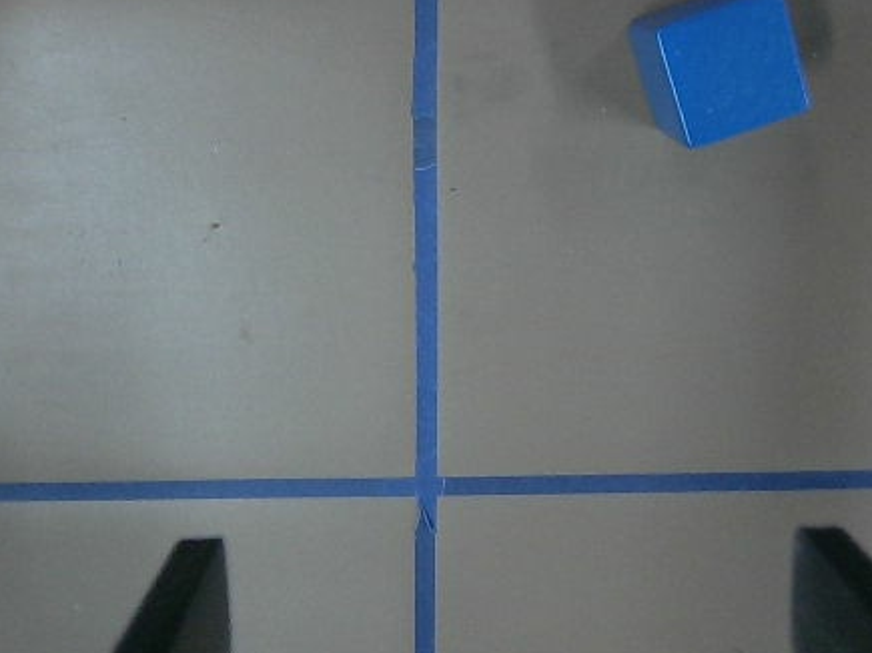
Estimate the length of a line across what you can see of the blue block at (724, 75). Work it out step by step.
Real size: about 5.3 cm
Edges: (700, 0), (743, 131)
Apparent size = sqrt((743 - 700)^2 + (131 - 0)^2) = 138 px
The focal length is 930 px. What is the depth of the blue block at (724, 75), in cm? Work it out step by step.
Distance = focal length * real size / apparent size = 930 * 5.3 / 138 = 35.7 cm
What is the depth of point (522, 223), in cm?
41.7
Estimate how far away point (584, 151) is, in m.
0.409
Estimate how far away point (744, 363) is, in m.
0.436
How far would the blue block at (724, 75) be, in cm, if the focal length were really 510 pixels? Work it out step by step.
Distance = focal length * real size / apparent size = 510 * 5.3 / 138 = 19.6 cm
